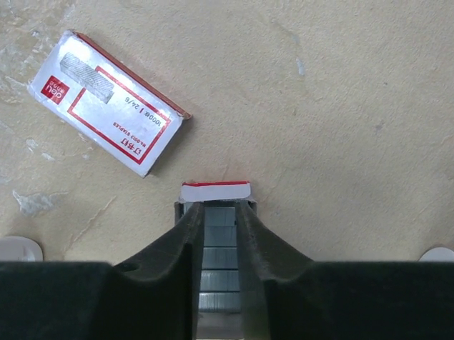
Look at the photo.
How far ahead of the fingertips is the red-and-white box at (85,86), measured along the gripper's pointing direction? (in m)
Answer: Estimated 0.043 m.
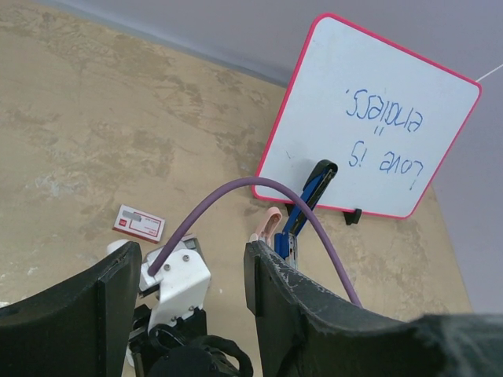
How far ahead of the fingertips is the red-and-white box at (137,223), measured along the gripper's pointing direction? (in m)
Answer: Estimated 0.213 m.
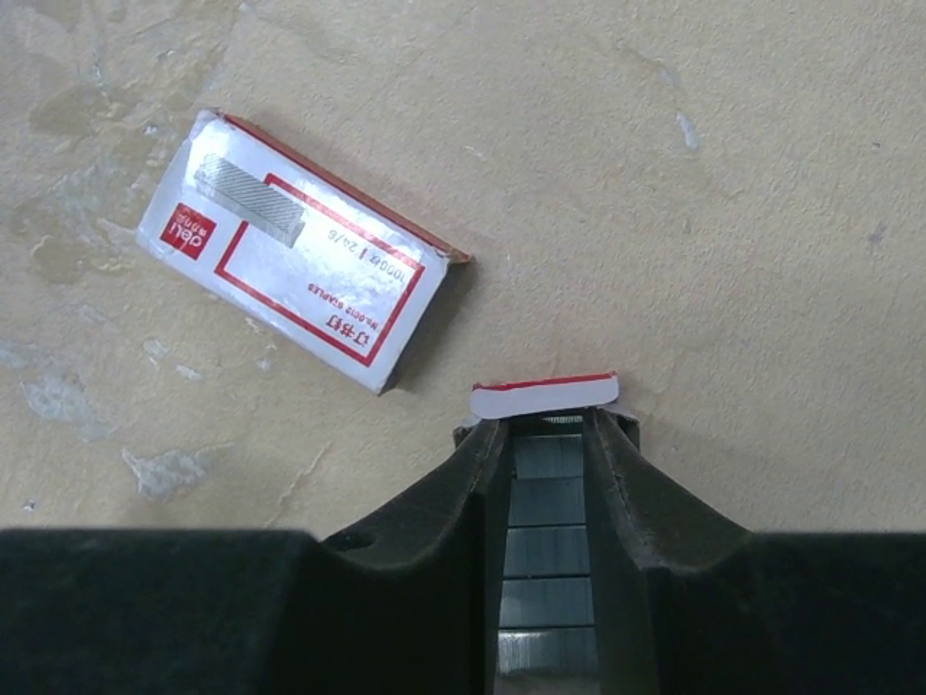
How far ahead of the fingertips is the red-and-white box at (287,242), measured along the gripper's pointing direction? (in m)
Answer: Estimated 0.029 m.
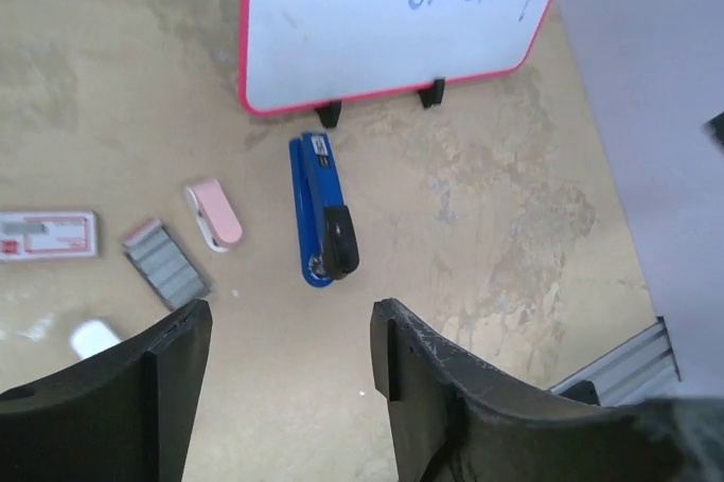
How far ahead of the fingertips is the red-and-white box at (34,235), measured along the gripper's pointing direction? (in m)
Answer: Estimated 0.149 m.
